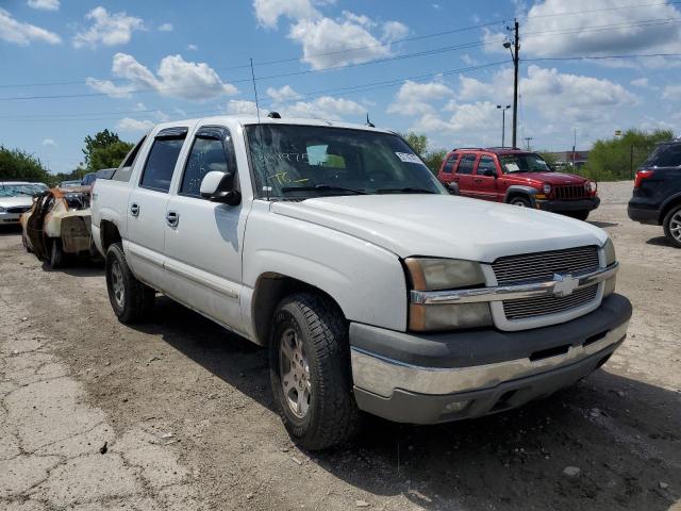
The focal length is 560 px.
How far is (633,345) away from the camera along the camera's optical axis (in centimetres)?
493

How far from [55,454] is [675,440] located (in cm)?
362

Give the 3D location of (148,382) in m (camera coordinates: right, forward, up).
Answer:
(-1.46, 4.28, -0.97)

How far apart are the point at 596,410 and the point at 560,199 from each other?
9525 mm

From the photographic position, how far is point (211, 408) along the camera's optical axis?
382 centimetres

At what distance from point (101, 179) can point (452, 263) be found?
187 inches

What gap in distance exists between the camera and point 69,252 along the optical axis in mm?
9336

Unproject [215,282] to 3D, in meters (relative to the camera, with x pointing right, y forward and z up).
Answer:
(-0.85, 3.81, -0.18)

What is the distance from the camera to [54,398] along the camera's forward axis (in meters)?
4.01

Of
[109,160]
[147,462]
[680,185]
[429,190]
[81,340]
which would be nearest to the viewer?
[147,462]

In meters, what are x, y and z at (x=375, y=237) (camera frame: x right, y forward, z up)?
(0.17, 2.70, 0.08)

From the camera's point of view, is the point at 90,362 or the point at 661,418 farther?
the point at 90,362

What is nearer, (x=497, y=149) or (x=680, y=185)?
(x=680, y=185)

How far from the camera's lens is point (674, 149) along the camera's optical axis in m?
10.1

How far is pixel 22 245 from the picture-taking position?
511 inches

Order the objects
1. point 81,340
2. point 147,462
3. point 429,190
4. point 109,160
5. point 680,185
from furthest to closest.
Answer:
point 109,160, point 680,185, point 81,340, point 429,190, point 147,462

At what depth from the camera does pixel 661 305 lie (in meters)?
6.22

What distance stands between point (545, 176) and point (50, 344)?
35.9 feet

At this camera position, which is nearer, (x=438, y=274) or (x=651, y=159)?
(x=438, y=274)

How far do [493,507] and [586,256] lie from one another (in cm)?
141

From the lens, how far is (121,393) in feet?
13.4

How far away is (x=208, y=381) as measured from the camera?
4.29m

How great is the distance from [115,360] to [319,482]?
2.59m
